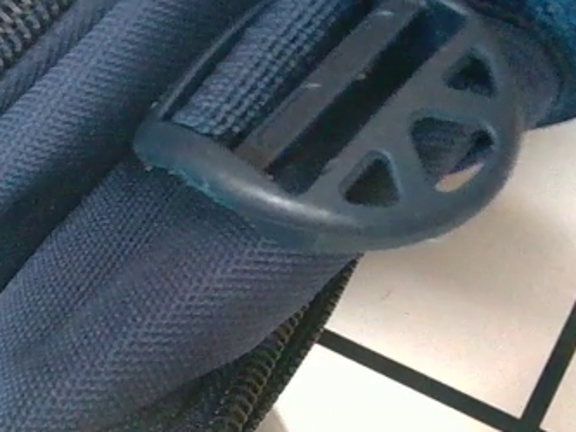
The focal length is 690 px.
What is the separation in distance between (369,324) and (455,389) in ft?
0.07

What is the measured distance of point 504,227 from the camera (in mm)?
152

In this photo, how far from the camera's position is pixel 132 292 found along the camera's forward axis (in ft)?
0.23

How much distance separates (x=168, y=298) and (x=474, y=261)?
0.317ft

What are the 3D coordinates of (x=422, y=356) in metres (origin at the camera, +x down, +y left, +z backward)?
(0.031, -0.029, -0.149)

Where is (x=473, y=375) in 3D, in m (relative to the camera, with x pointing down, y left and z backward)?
(0.034, -0.039, -0.146)

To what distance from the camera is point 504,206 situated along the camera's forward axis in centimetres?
15.3

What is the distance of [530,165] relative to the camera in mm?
154

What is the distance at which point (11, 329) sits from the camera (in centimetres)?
7.0

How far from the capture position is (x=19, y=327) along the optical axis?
0.07 metres

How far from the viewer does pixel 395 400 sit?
148 millimetres

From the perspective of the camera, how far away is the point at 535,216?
151 millimetres

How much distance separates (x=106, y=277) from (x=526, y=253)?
0.10 metres

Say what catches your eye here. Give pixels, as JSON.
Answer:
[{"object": "dark round plastic buckle", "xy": [357, 113]}]
